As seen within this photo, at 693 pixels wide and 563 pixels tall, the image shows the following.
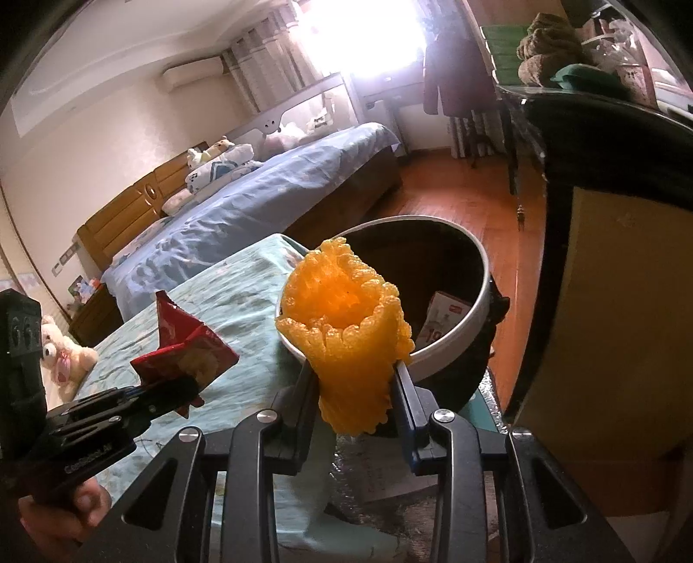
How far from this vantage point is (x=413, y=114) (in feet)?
6.733

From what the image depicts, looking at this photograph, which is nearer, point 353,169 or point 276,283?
point 276,283

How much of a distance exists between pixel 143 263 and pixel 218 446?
0.866m

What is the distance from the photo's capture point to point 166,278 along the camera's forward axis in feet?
2.082

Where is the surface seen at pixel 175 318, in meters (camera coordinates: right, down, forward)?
(-0.112, 0.013, 0.143)

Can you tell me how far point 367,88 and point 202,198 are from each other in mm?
1799

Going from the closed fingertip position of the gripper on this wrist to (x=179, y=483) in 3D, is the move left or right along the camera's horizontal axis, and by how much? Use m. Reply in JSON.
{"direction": "left", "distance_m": 0.045}

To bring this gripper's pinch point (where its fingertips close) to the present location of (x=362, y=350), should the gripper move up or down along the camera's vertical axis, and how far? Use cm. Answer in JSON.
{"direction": "up", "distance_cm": 2.0}

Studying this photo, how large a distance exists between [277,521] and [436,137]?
2742 millimetres

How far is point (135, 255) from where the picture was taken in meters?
1.282

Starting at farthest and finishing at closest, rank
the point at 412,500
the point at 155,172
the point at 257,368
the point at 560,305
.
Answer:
the point at 155,172, the point at 412,500, the point at 257,368, the point at 560,305

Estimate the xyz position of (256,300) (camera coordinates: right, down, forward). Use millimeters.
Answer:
(-127, 4, 339)

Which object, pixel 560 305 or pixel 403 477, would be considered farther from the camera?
pixel 403 477

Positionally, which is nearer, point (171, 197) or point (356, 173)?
point (356, 173)

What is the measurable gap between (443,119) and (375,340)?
2621 millimetres

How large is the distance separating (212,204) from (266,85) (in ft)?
8.657

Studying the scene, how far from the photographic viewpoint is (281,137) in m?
2.014

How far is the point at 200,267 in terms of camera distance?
2.333ft

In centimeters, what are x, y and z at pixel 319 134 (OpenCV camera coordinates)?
(-25.8, -129.2, 182.4)

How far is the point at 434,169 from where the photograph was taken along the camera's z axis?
190.7cm

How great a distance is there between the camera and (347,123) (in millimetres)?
1690

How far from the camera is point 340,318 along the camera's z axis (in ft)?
0.337

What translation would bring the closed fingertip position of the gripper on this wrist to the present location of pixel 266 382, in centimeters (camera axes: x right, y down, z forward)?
(-8.0, 4.1, 9.8)

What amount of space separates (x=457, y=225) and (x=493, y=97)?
6.295ft

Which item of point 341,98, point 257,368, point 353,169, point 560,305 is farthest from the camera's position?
point 341,98

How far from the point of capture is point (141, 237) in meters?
1.780

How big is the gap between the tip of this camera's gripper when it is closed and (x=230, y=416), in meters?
0.154
